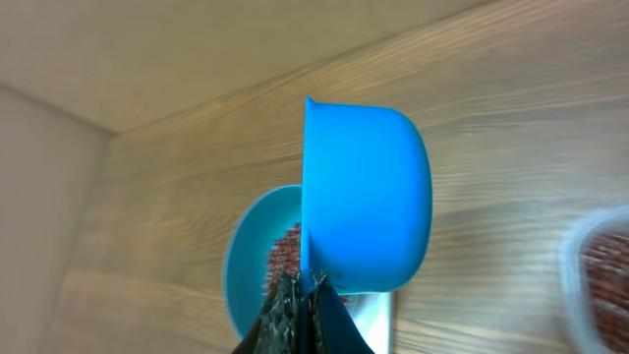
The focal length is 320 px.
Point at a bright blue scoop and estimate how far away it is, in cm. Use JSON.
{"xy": [366, 185], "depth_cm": 10.6}
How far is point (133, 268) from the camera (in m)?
0.644
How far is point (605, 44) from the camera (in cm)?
30.8
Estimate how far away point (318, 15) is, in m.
0.441
